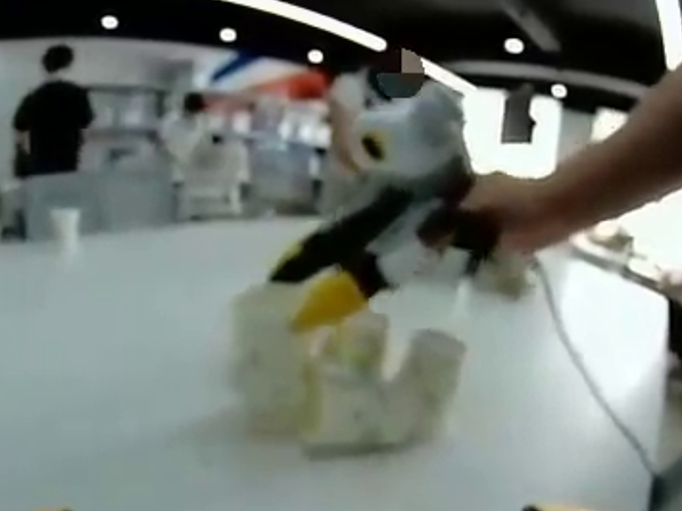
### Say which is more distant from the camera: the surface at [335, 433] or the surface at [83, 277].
The surface at [83, 277].

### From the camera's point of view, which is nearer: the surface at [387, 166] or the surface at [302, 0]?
The surface at [387, 166].

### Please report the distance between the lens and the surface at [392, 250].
Approx. 10.7 inches.

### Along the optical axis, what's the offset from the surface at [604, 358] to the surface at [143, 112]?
Approx. 145.2 inches.

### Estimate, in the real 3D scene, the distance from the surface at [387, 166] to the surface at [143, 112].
Approx. 195.3 inches.

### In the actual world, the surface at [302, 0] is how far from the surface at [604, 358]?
Approx. 185.7 inches.

